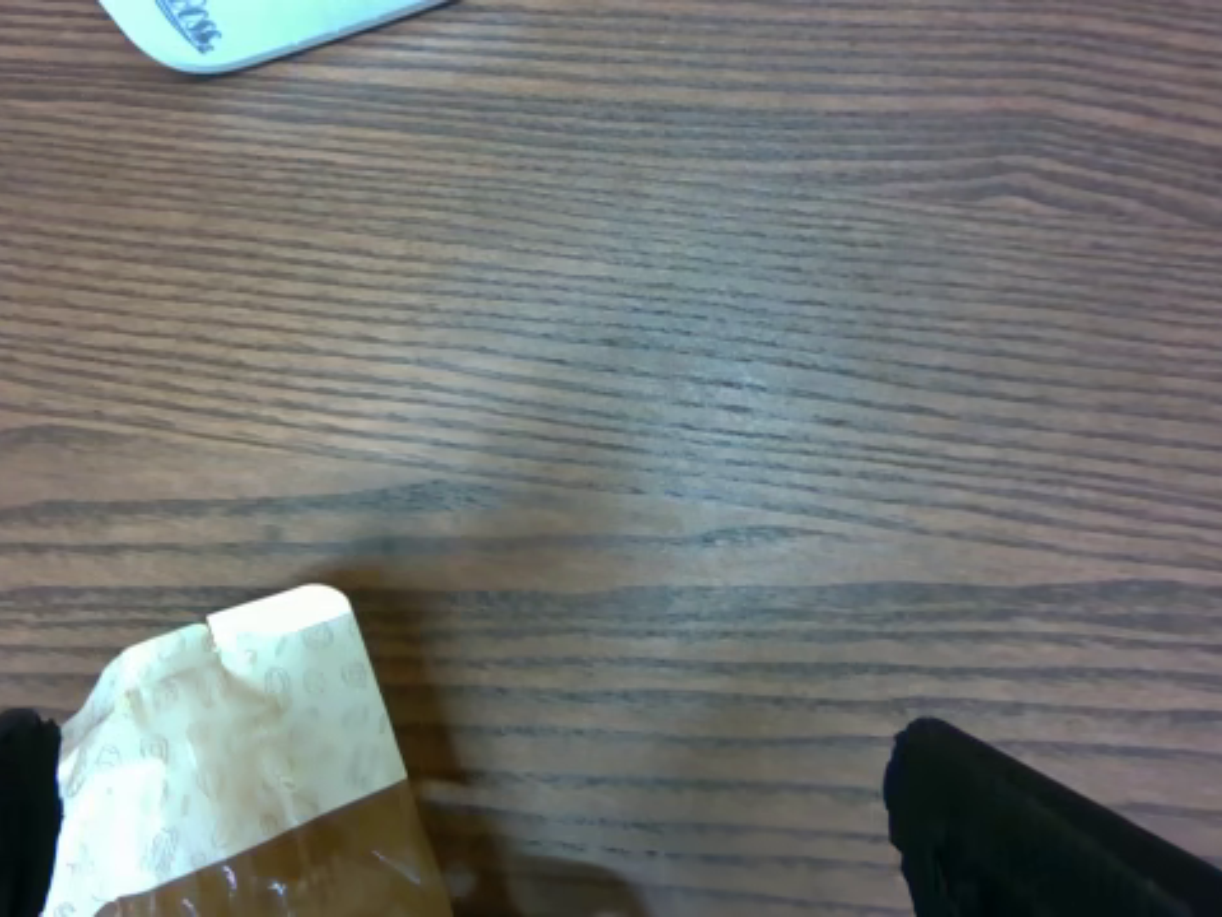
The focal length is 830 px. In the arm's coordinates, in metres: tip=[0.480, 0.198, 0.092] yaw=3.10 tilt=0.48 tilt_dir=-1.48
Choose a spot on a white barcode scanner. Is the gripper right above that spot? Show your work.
White barcode scanner: at (204, 36)
Going straight down, the gripper lands at: (522, 626)
Offset right in the image: about -0.075 m
Offset up in the image: about 0.136 m
Image right, in the arm's axes = (cos(yaw), sin(yaw)) = (cos(3.10), sin(3.10)) = (-0.999, 0.042)
Image up, in the arm's axes = (-sin(yaw), cos(yaw)) = (-0.042, -0.999)
Move = offset right * image right + offset up * image up = -0.075 * (-0.999, 0.042) + 0.136 * (-0.042, -0.999) = (0.069, -0.139) m
Goal = tip + move = (0.480, 0.198) + (0.069, -0.139) = (0.549, 0.059) m
Distance to move = sqrt(0.069^2 + (-0.139)^2) = 0.155 m
Lined up (within 0.02 m)? 0.155 >= 0.02, so no
